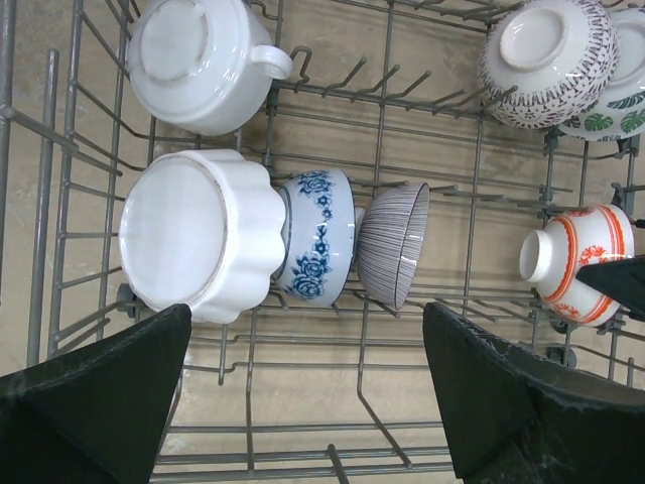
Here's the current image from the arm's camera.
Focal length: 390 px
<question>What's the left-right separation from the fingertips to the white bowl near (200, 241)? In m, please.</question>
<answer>0.078 m to the left</answer>
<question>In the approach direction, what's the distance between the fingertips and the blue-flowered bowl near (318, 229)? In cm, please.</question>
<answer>about 11.4 cm</answer>
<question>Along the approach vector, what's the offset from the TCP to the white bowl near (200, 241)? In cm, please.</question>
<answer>about 10.1 cm</answer>
